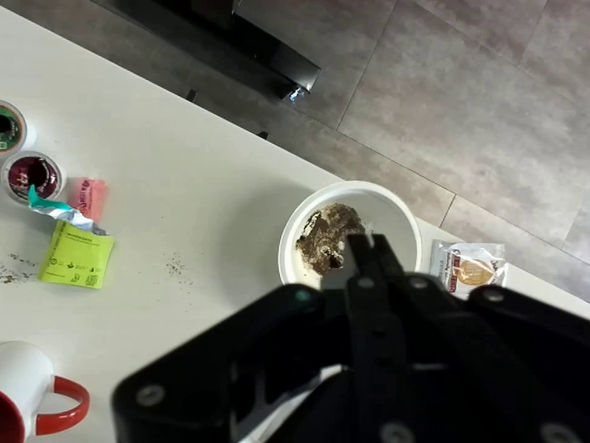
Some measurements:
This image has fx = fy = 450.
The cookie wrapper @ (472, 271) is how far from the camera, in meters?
0.543 meters
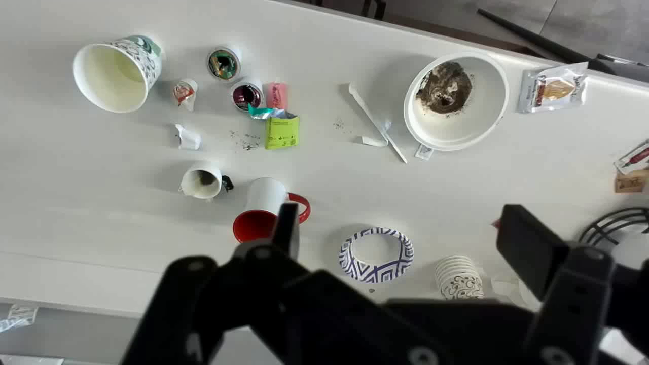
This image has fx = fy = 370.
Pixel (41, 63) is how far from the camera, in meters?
0.562 meters
